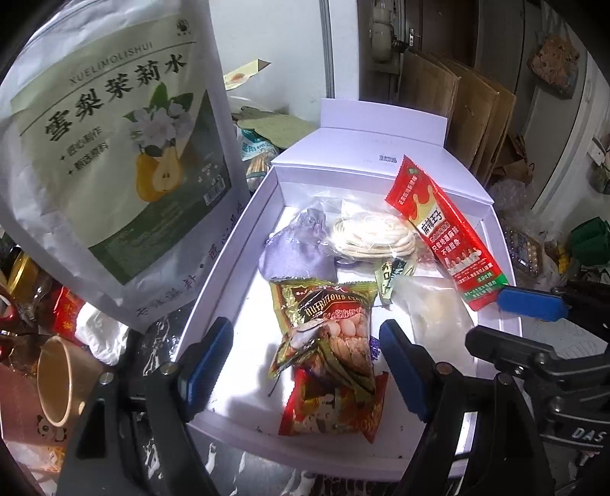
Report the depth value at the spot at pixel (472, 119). Seen from the camera, the spot at pixel (472, 119) lies at a depth of 12.1 in.
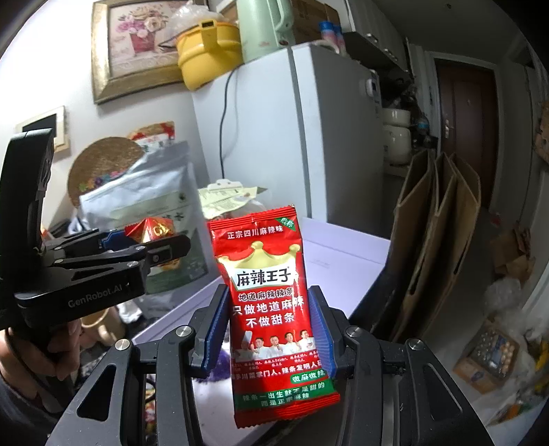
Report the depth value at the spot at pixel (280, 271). Seen from the camera, the spot at pixel (280, 271) lies at a depth of 4.7 in.
